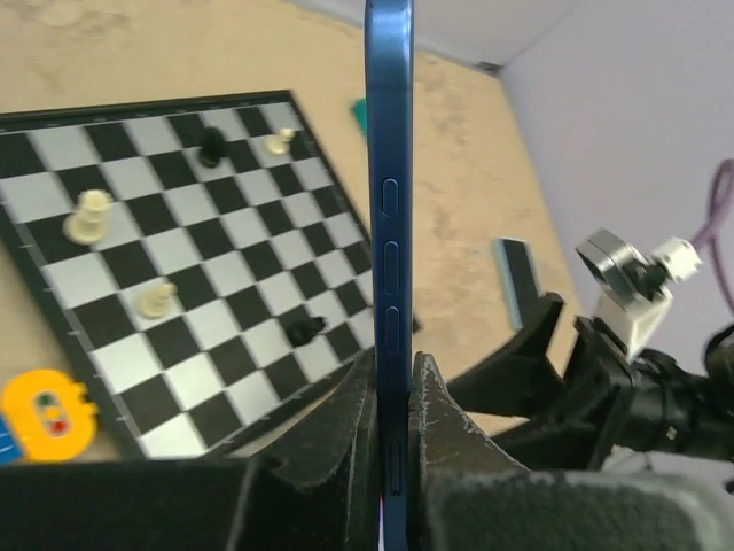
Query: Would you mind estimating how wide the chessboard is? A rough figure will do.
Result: Approximately 31 cm.
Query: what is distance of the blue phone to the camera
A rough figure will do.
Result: The depth is 8 cm.
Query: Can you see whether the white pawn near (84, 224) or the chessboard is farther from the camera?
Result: The chessboard is deeper.
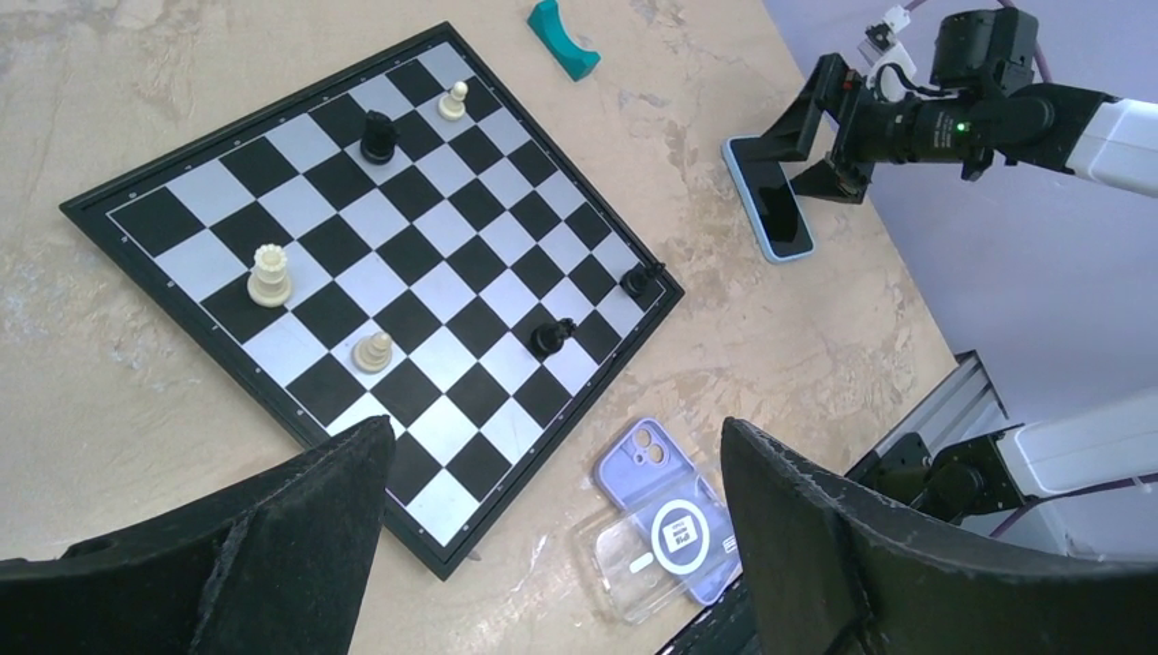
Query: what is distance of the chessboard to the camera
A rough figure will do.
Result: The depth is 44 cm.
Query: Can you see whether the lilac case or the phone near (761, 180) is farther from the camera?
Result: The phone is deeper.
